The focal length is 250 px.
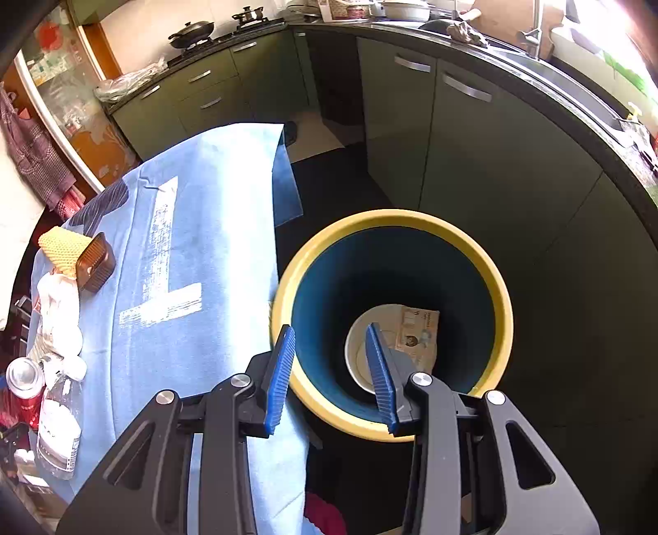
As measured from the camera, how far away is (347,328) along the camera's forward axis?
1.158ft

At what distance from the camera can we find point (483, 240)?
529 mm

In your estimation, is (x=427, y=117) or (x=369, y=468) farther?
(x=369, y=468)

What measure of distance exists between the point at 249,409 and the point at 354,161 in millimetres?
1373

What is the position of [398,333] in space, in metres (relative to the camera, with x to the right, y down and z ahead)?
(0.100, 0.087, 0.337)

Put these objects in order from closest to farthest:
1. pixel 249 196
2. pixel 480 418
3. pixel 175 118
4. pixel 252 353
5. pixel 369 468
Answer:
pixel 480 418 < pixel 252 353 < pixel 249 196 < pixel 369 468 < pixel 175 118

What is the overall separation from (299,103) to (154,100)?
101.9 cm

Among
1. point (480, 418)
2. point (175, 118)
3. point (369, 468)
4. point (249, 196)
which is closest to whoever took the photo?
point (480, 418)

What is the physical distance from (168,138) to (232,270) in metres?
1.769

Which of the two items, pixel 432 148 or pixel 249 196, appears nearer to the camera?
pixel 249 196

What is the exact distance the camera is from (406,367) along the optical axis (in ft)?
0.284

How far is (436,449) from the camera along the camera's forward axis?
4.7cm

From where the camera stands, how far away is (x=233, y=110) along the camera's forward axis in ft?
4.514

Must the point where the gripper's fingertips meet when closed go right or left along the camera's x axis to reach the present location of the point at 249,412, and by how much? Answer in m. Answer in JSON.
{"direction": "left", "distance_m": 0.025}

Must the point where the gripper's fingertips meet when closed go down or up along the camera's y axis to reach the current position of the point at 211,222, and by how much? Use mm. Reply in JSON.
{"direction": "up", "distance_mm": 86}

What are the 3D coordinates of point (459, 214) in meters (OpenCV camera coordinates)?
(0.350, -0.151, 0.592)

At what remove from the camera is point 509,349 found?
0.586 feet

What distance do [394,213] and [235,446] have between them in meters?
0.262

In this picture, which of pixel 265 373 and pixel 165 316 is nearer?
pixel 265 373

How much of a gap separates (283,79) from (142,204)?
156.1 cm

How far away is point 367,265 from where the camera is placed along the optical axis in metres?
0.313

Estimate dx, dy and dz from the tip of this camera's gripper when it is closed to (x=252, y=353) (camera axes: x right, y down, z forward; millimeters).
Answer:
(-58, 27, 52)

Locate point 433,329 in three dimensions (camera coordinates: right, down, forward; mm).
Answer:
(146, 79, 319)

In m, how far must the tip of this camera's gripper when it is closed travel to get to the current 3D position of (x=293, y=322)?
0.114

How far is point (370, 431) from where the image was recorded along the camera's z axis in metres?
0.168

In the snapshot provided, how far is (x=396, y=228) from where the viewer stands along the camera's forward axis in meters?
0.274

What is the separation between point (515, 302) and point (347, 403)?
1.607ft
